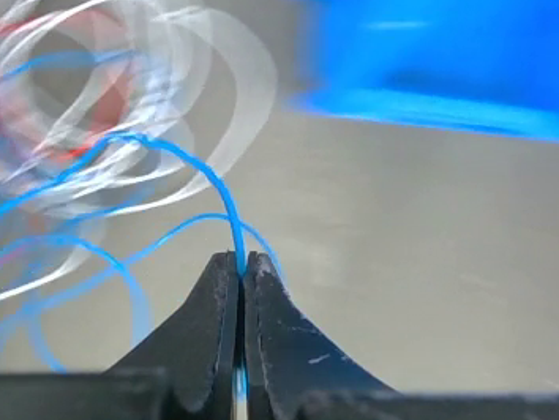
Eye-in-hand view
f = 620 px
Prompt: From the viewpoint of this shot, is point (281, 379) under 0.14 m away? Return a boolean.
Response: True

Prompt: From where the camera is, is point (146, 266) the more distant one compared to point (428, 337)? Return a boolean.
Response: False

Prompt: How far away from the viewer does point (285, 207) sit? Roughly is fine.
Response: 0.36 m

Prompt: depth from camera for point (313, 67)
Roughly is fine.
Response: 0.35 m

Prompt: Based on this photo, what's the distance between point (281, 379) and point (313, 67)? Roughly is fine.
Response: 0.29 m

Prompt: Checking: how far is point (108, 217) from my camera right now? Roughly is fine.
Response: 0.33 m

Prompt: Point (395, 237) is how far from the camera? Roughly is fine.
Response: 0.39 m

